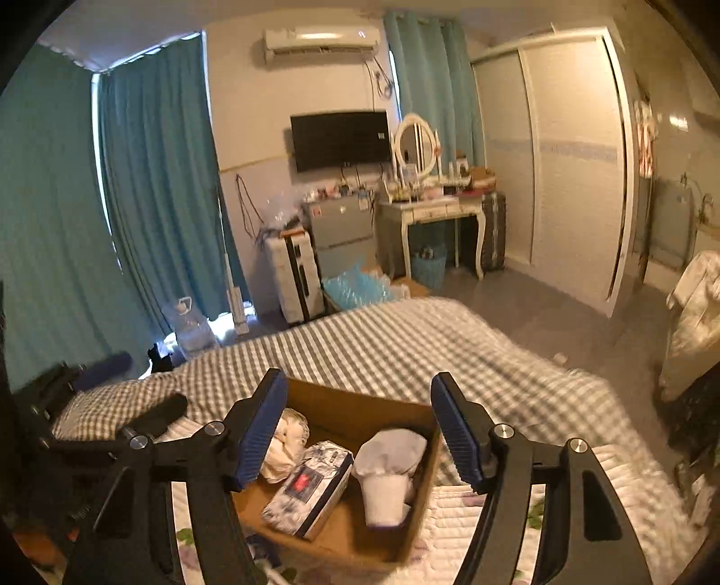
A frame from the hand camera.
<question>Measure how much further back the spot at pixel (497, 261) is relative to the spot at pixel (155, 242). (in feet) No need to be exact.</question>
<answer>Around 2 ft</answer>
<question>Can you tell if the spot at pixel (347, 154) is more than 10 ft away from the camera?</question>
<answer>No</answer>
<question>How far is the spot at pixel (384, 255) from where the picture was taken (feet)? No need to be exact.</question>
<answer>Around 7 ft</answer>
